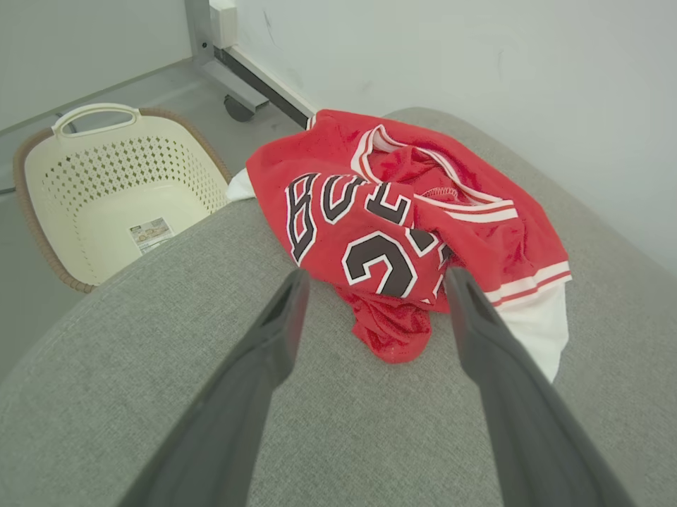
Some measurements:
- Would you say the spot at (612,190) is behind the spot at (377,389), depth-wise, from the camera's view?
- Yes
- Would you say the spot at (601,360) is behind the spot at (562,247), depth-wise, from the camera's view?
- No
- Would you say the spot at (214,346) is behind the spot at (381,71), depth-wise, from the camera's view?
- No
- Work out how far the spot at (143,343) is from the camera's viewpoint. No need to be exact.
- 8 inches
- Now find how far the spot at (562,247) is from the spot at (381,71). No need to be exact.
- 18 inches
